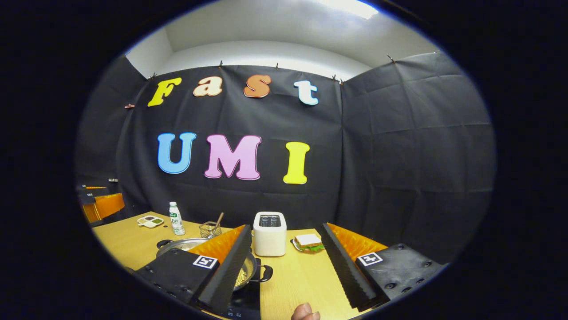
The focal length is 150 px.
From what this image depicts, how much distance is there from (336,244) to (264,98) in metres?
1.08

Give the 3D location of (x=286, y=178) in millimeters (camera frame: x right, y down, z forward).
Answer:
(8, 113, 931)

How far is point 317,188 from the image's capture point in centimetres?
97.7

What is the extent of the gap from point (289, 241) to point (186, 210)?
73.6cm

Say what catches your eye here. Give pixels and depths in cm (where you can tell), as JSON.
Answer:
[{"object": "cooktop", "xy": [246, 303]}, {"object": "white bottle", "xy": [176, 218], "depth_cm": 50.9}, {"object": "divided tray", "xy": [149, 221]}, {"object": "pot", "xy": [182, 243]}, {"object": "plate", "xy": [296, 246], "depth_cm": 55.8}, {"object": "white toaster", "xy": [269, 233], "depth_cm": 47.2}]

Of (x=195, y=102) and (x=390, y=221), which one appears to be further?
(x=195, y=102)

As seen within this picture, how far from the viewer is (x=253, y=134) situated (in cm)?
91.3

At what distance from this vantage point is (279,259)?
461mm

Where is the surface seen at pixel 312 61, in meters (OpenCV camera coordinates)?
(0.304, -1.285, 1.186)

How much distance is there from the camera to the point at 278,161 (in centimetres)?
93.4

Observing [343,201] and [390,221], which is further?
[343,201]

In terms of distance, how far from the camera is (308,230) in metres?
0.80

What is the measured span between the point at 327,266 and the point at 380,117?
39.33 inches

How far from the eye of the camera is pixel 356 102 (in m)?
0.96

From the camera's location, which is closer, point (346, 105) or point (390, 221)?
point (390, 221)

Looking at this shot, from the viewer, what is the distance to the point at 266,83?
95.8 centimetres

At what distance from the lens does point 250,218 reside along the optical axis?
0.89m

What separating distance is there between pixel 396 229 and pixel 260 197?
911 millimetres
